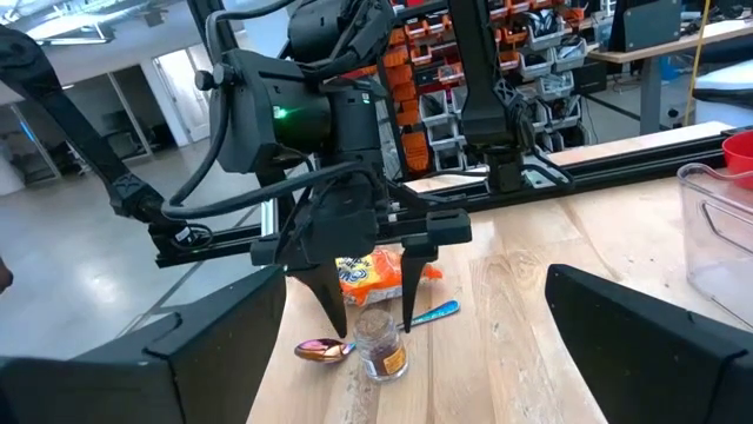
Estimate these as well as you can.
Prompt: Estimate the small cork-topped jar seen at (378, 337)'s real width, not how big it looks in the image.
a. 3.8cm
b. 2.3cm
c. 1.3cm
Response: a

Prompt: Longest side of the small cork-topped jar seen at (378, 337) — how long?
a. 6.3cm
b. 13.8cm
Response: a

